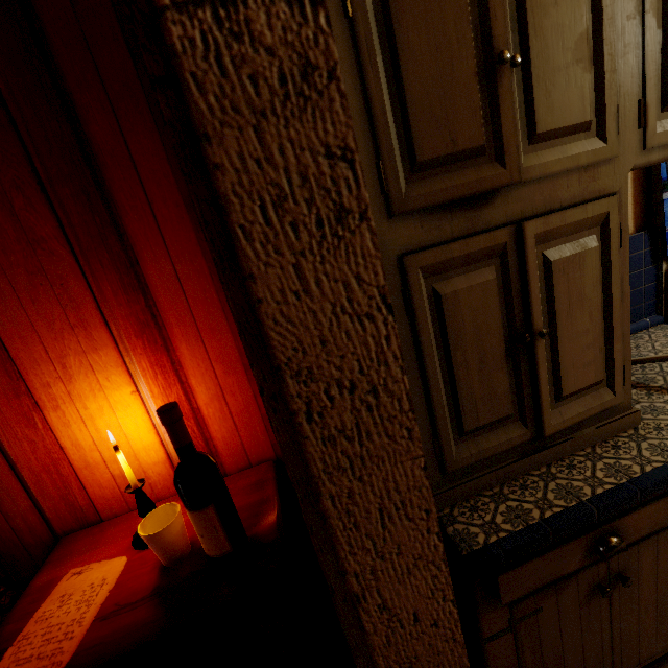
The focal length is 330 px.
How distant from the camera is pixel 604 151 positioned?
798mm

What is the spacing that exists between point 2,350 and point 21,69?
2.65 feet

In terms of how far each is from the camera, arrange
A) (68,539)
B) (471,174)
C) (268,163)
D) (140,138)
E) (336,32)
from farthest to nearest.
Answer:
(68,539) → (140,138) → (471,174) → (336,32) → (268,163)

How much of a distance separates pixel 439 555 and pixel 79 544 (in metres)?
1.19

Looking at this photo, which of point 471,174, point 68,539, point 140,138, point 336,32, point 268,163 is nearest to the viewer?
point 268,163

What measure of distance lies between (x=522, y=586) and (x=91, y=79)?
5.79ft

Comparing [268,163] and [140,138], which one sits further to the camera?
[140,138]

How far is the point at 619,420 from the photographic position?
0.99 metres

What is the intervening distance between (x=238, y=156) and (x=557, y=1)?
0.78 m

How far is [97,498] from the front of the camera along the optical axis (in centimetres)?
121

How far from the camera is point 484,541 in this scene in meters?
0.80

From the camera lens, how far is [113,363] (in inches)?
44.4

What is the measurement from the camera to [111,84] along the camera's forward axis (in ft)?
3.17

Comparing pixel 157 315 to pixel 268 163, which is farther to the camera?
pixel 157 315

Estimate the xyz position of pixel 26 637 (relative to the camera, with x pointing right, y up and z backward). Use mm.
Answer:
(-782, -771, -850)

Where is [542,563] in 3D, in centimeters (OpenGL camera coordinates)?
(50, -55, -80)

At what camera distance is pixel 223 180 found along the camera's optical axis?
48 cm

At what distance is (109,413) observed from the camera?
116cm

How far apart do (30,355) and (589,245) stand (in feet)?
5.42

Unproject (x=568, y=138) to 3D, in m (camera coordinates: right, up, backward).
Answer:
(0.55, 0.46, -0.78)

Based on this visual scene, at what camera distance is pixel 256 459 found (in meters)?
1.32

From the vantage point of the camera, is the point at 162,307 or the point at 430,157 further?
the point at 162,307

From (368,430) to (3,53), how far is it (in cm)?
137
